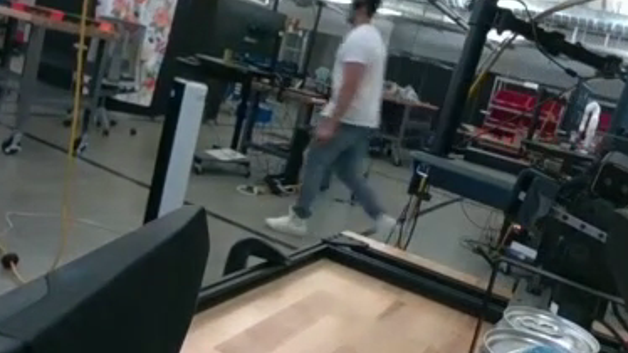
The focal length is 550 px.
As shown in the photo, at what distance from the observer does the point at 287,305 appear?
0.655 meters

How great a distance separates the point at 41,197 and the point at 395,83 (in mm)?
3064

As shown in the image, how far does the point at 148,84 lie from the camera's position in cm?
427.1

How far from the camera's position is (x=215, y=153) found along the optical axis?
173.95 inches

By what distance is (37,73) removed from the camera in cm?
372.6

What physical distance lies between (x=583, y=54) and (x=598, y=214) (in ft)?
2.833

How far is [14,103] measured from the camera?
4.050 m

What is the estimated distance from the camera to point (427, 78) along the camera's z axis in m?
4.779

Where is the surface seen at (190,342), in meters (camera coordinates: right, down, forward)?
(-0.115, 0.155, 0.536)

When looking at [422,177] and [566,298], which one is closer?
[566,298]

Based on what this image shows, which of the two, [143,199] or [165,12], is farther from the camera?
[165,12]

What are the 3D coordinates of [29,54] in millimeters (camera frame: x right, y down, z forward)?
(-1827, -792, 3606)

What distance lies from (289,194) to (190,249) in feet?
13.409

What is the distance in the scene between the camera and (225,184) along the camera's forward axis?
4.063 meters

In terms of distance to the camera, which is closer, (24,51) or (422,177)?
(422,177)

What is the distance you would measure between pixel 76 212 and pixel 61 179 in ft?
1.792

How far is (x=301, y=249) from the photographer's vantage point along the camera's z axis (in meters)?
0.817

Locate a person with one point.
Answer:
[353, 106]
